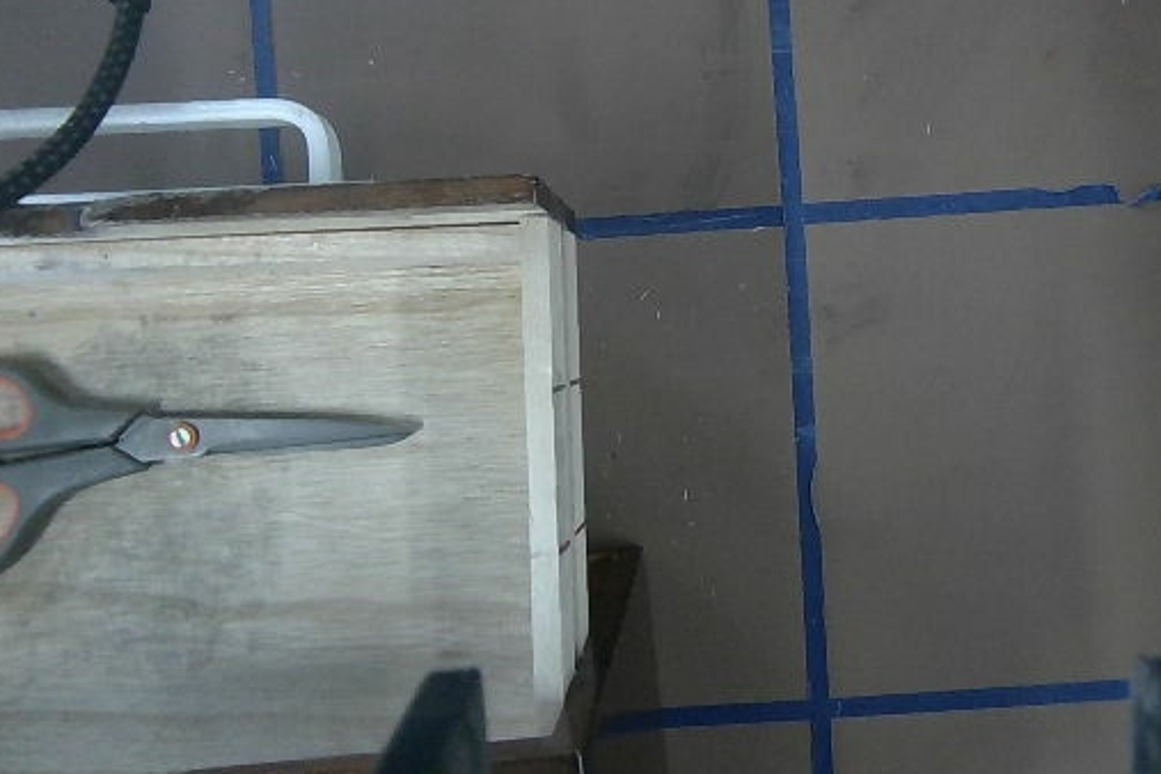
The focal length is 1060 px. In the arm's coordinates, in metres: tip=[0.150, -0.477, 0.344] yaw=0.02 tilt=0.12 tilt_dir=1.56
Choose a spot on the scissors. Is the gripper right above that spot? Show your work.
Scissors: pixel (53, 445)
Where the gripper would land: (752, 439)
Offset right in the picture ≈ -0.253 m
Offset up in the picture ≈ 0.017 m
Picture right, in the arm's axes = (cos(yaw), sin(yaw)) = (cos(0.02), sin(0.02)) = (1.000, 0.020)
Picture up, in the arm's axes = (-sin(yaw), cos(yaw)) = (-0.020, 1.000)
Move = offset right × picture right + offset up × picture up = -0.253 × (1.000, 0.020) + 0.017 × (-0.020, 1.000) = (-0.253, 0.012) m
New position = tip + move = (0.150, -0.477) + (-0.253, 0.012) = (-0.103, -0.465) m
Distance to move = √((-0.253)² + 0.012²) = 0.253 m
Lined up (within 0.02 m)? 0.253 ≥ 0.02, so no
